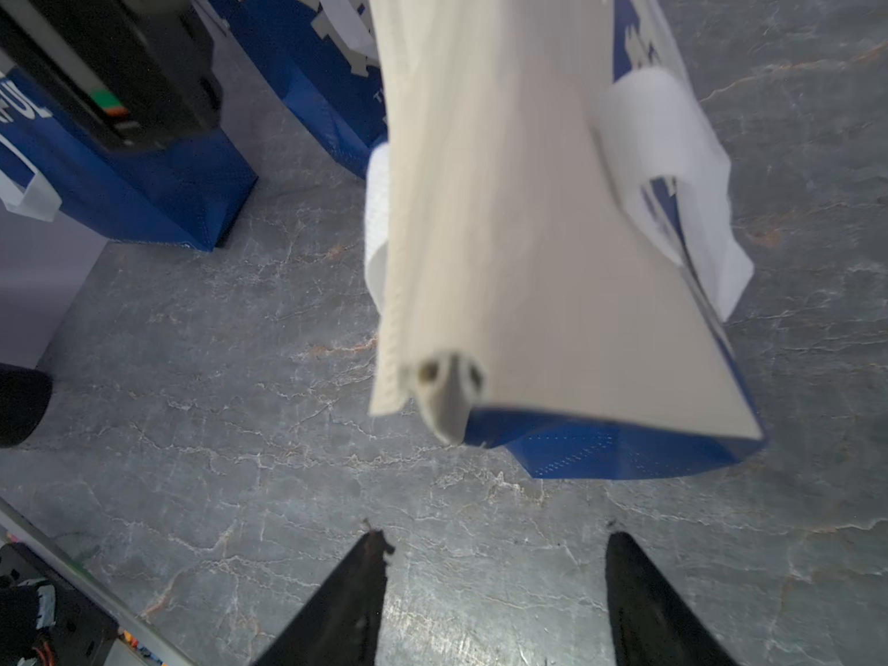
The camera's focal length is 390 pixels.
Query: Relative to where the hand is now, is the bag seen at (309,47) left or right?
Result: Left
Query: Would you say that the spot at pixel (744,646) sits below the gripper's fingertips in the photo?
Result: Yes
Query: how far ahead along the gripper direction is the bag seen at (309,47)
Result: 0.244 meters
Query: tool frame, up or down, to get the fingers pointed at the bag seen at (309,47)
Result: Up
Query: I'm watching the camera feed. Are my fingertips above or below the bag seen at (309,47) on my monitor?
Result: Below
